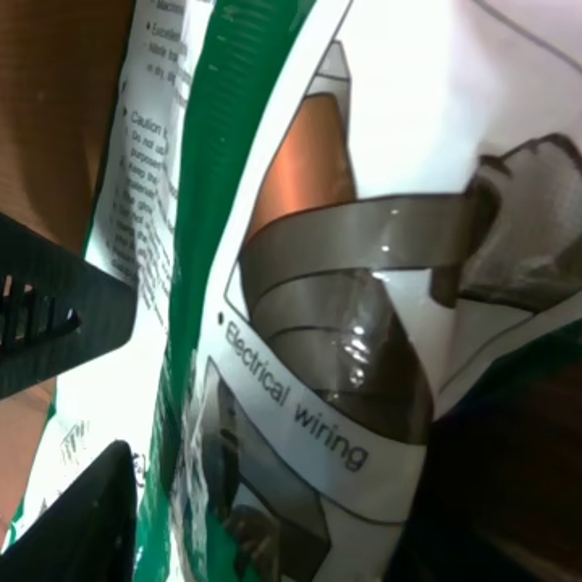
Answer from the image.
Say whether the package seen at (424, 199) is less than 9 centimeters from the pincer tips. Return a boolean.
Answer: True
